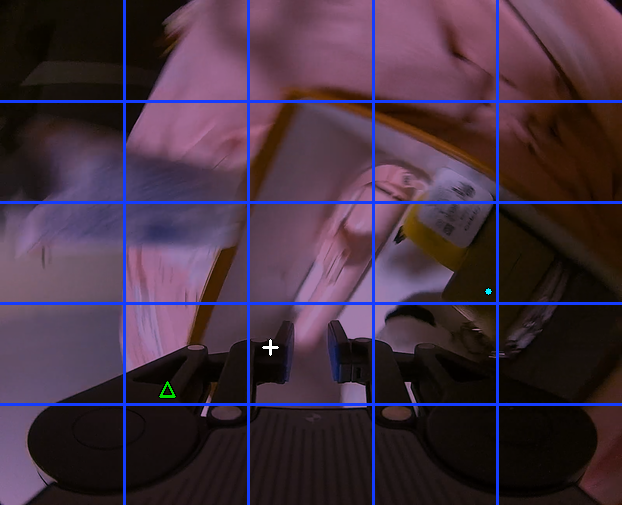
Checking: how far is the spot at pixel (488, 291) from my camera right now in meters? 0.103 m
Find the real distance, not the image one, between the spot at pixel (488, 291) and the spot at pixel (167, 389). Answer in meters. 0.118 m
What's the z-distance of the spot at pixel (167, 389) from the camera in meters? 0.063 m
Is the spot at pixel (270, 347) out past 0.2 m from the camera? Nope
